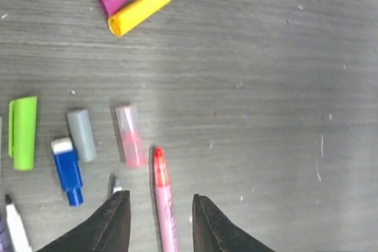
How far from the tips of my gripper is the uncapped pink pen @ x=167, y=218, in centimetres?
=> 10.1 cm
